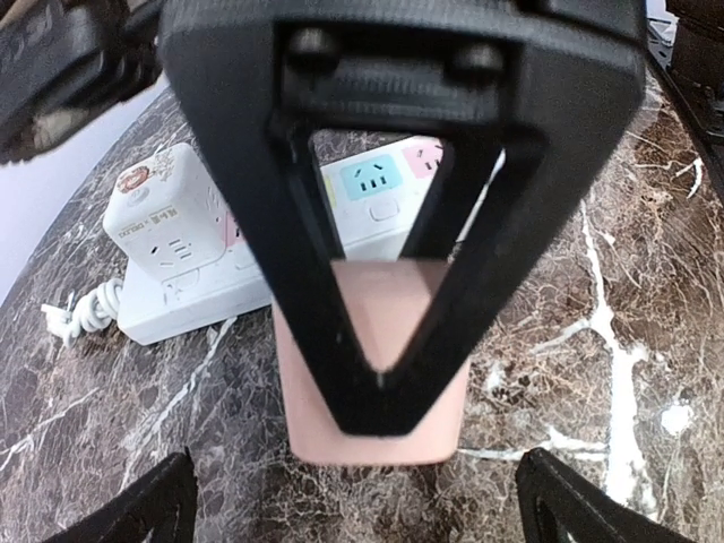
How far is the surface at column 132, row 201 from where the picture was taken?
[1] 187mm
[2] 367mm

[1] 187mm

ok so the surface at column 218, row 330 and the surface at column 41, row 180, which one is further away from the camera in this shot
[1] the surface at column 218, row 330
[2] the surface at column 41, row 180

[2] the surface at column 41, row 180

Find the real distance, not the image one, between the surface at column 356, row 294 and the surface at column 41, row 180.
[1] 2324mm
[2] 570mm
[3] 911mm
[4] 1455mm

[2] 570mm

